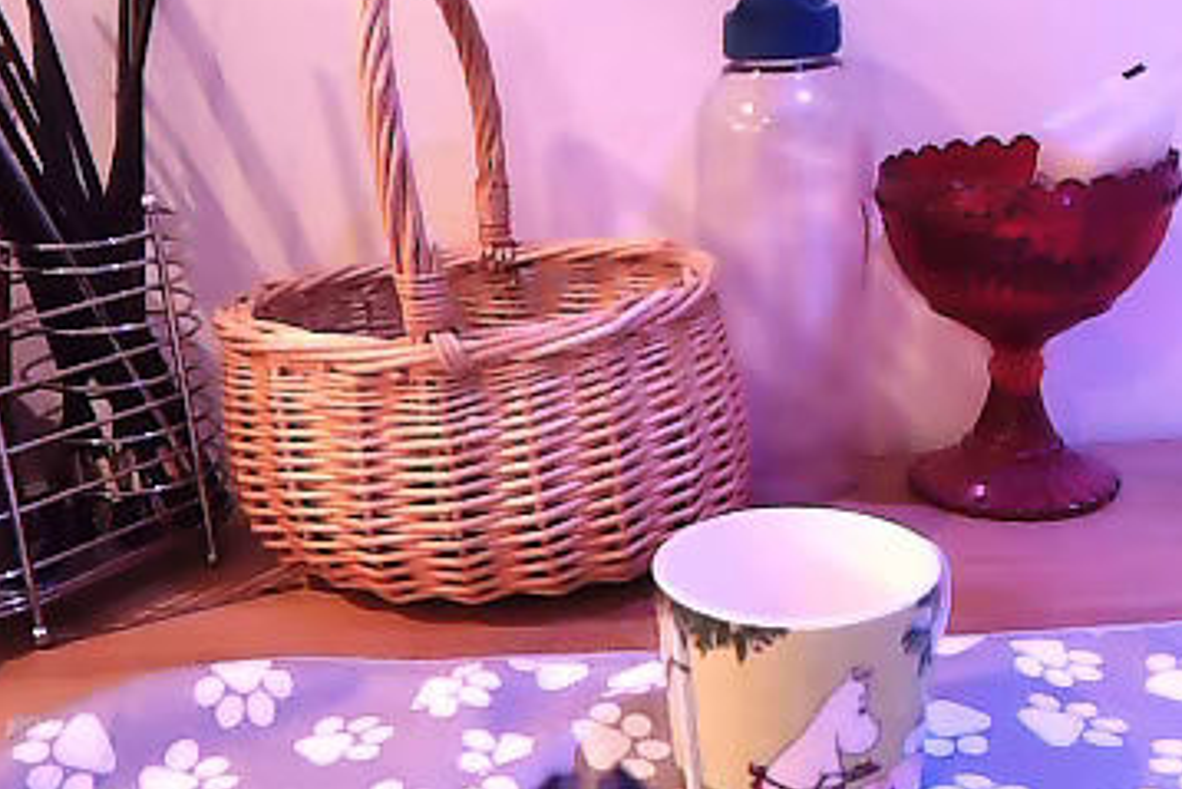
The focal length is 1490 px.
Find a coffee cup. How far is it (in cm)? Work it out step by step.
Pixel: (800, 681)
Endpoints: (665, 685), (929, 685)
Apparent size = 929 - 665 = 264 px
True size ≈ 7.0 cm
Distance from the camera = focal length · true size / apparent size = 1490 · 7.0 / 264 = 39.5 cm
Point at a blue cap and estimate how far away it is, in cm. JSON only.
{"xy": [784, 18], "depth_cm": 63.6}
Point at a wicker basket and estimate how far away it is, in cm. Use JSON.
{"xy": [483, 420], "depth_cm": 55.1}
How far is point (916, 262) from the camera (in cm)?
61.3
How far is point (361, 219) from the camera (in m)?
0.71
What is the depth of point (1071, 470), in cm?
65.5
